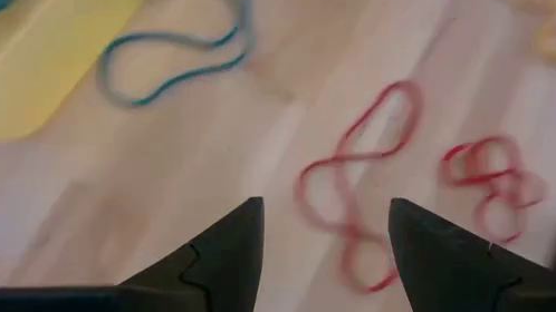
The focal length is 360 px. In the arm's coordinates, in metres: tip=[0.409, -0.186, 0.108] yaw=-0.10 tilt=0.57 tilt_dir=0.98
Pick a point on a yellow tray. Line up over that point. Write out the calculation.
Yellow tray: pixel (6, 107)
Going straight down, the gripper lands at: (266, 209)
Gap right in the image ~ -0.109 m
Gap up in the image ~ 0.039 m
Image right, in the arm's axes = (cos(yaw), sin(yaw)) = (cos(-0.10), sin(-0.10)) = (0.995, -0.100)
Image up, in the arm's axes = (-sin(yaw), cos(yaw)) = (0.100, 0.995)
Move = gap right * image right + gap up * image up = -0.109 * (0.995, -0.100) + 0.039 * (0.100, 0.995) = (-0.105, 0.050) m
Target = tip + move = (0.409, -0.186) + (-0.105, 0.050) = (0.304, -0.136) m
Length of the move = sqrt((-0.105)**2 + 0.050**2) = 0.116 m
Lined up before moving (within 0.02 m)? 0.116 >= 0.02, so no
